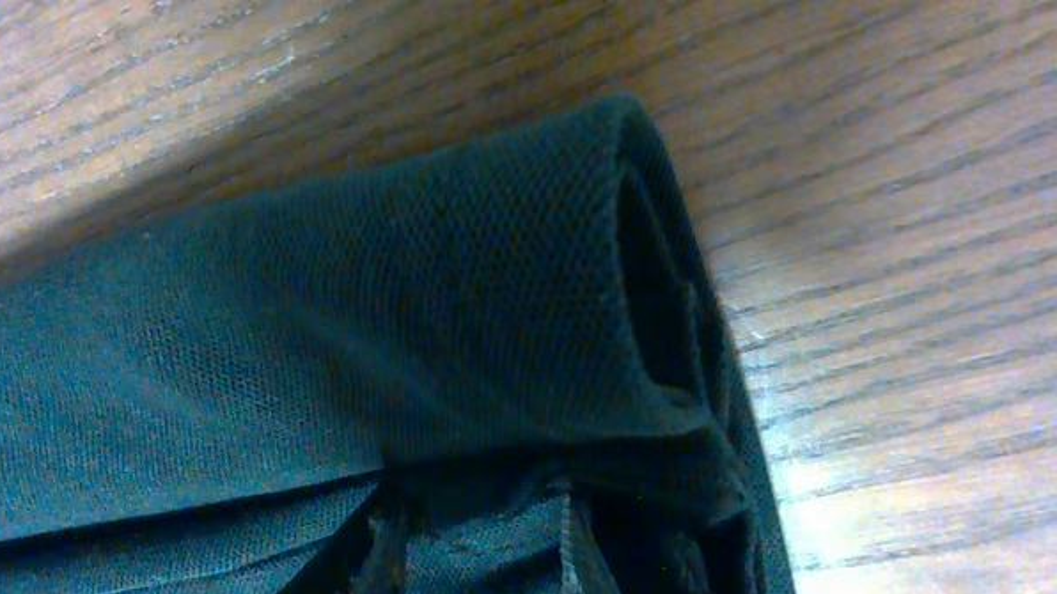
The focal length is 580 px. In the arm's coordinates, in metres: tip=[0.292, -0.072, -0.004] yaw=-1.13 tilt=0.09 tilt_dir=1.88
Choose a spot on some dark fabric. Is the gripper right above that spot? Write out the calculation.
Dark fabric: pixel (428, 327)
Spot straight below the gripper: (482, 526)
Offset right in the image ≈ -0.008 m
Offset up in the image ≈ 0.038 m
Image right, in the arm's axes = (cos(yaw), sin(yaw)) = (cos(-1.13), sin(-1.13)) = (0.427, -0.904)
Image up, in the arm's axes = (-sin(yaw), cos(yaw)) = (0.904, 0.427)
Move = offset right * image right + offset up * image up = -0.008 * (0.427, -0.904) + 0.038 * (0.904, 0.427) = (0.031, 0.023) m
Goal = tip + move = (0.292, -0.072) + (0.031, 0.023) = (0.323, -0.049) m
Distance to move = sqrt(0.031^2 + 0.023^2) = 0.039 m
Lined up (within 0.02 m)? 0.039 >= 0.02, so no
